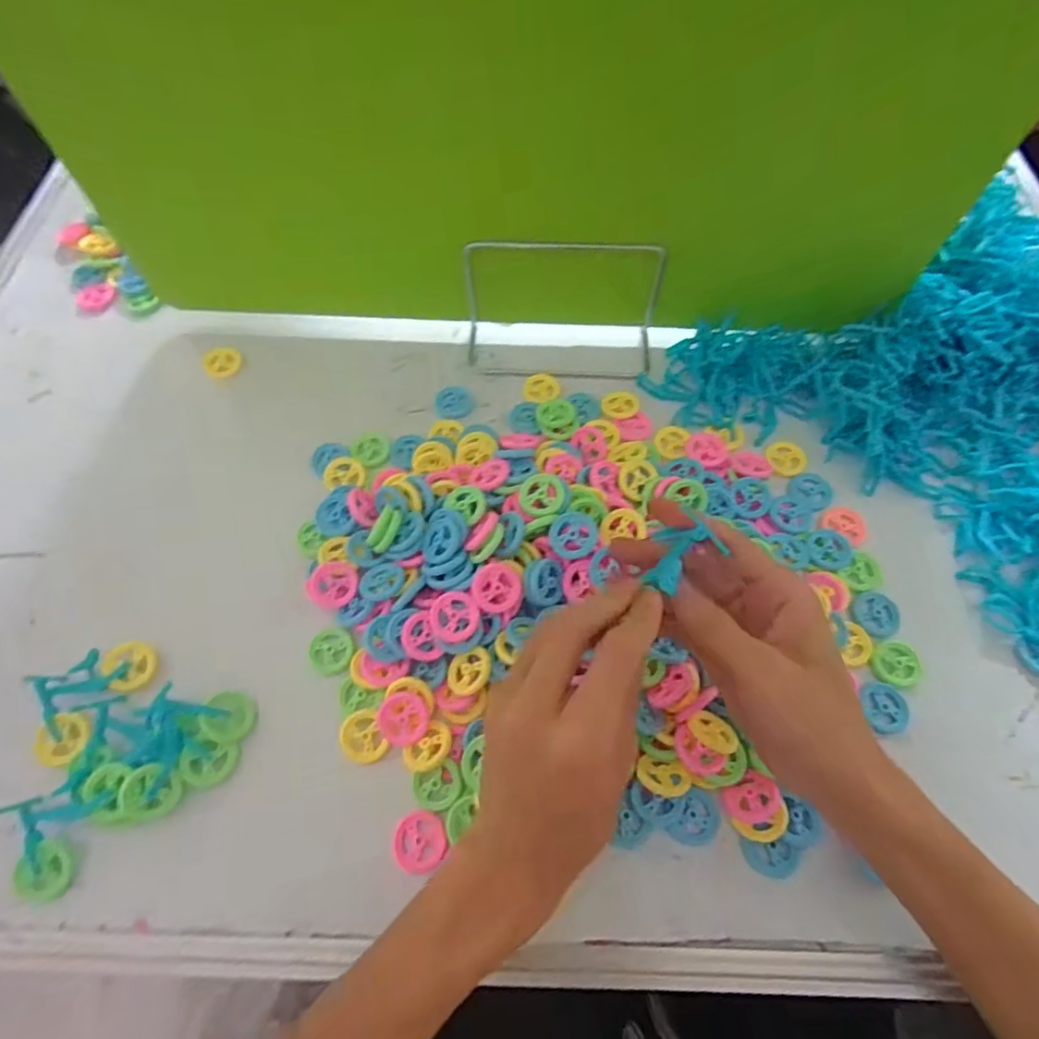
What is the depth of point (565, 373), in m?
0.414
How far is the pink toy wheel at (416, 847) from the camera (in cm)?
31.7
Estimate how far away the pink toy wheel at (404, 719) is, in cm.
33.8
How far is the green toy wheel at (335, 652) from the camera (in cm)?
36.6
